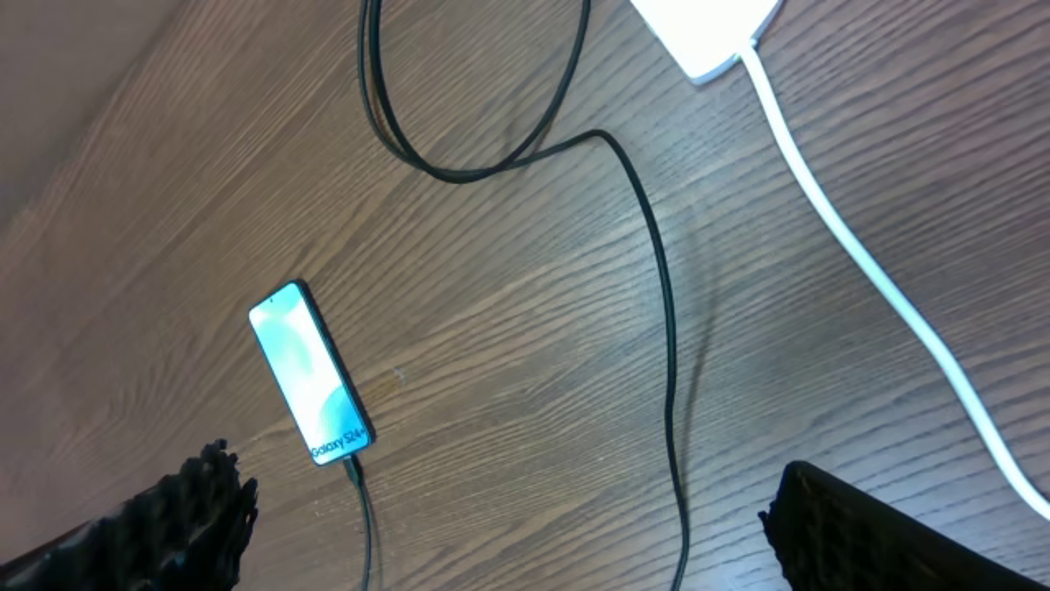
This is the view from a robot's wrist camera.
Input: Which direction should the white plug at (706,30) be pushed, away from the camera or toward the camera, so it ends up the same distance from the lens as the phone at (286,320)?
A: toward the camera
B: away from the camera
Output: B
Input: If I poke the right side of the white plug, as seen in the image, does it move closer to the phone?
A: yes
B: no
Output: A
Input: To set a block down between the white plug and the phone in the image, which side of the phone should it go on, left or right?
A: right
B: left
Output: A
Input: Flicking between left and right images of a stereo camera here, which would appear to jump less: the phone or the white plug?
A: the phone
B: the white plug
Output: A
